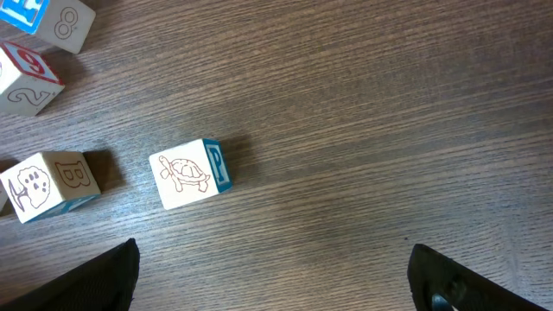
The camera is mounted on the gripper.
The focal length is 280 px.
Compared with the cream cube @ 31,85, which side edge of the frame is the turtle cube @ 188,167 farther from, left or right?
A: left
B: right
A
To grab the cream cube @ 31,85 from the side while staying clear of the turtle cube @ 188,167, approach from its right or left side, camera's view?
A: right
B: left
B
